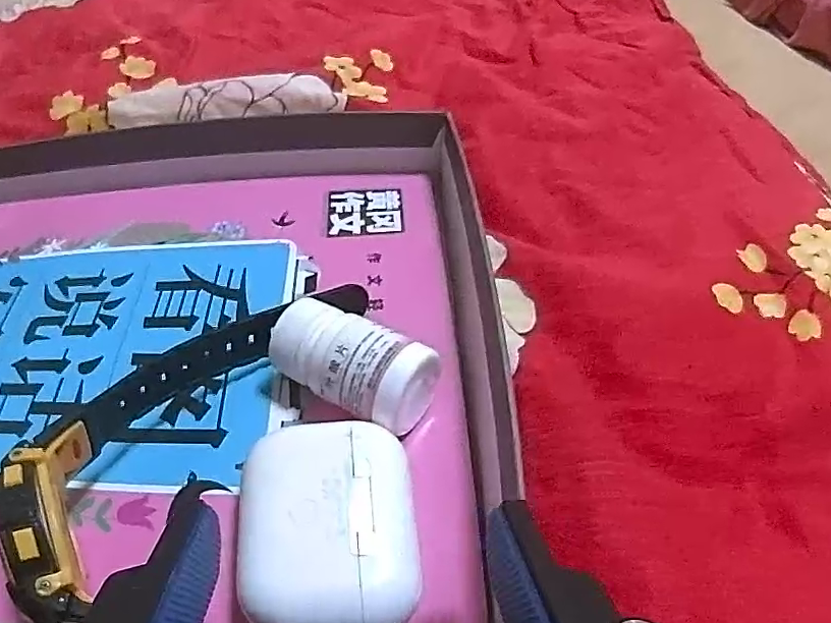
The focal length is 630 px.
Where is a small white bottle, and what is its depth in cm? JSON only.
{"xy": [355, 360], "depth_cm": 17.1}
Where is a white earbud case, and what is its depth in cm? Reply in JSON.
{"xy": [330, 528], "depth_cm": 14.0}
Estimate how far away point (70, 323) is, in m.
0.221
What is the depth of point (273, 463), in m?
0.155
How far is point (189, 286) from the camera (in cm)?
23.1
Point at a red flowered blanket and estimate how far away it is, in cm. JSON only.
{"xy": [674, 284], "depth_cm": 22.5}
